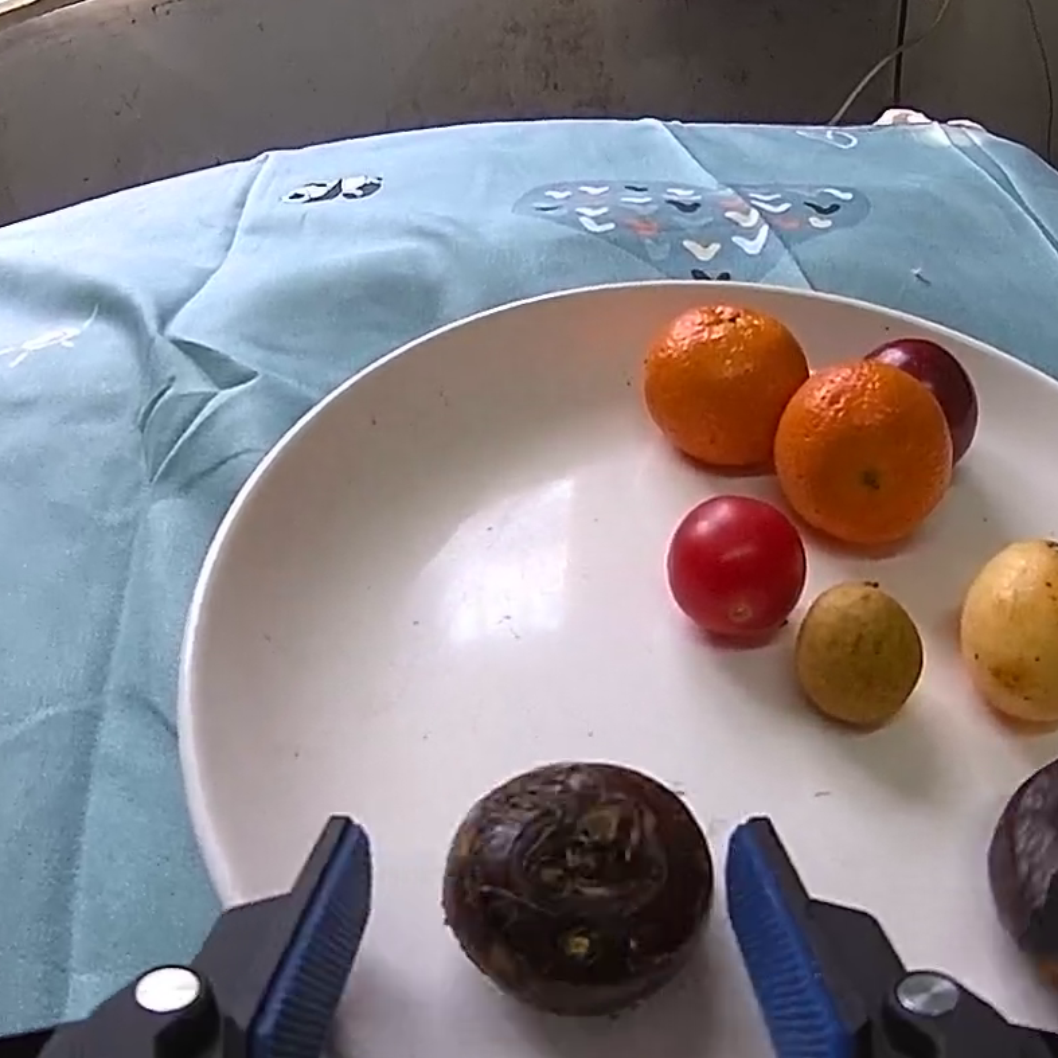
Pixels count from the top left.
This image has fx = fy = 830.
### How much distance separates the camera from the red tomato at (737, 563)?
About 16.8 centimetres

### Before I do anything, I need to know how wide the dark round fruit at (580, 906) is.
About 4.1 centimetres

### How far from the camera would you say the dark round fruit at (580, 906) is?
About 11.6 centimetres

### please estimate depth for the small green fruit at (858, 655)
About 15.4 centimetres

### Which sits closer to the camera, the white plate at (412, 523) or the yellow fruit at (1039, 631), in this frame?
The yellow fruit

